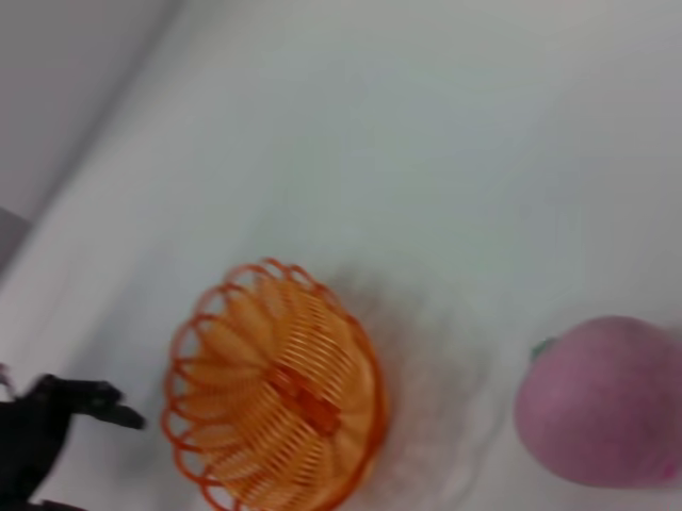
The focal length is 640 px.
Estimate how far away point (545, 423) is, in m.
0.23
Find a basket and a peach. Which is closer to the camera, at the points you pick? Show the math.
Basket: at (265, 394), depth ≈ 38.8 cm
Peach: at (601, 398), depth ≈ 22.1 cm
Depths: 22.1 < 38.8
Answer: peach
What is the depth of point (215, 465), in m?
0.37
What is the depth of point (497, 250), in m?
0.34
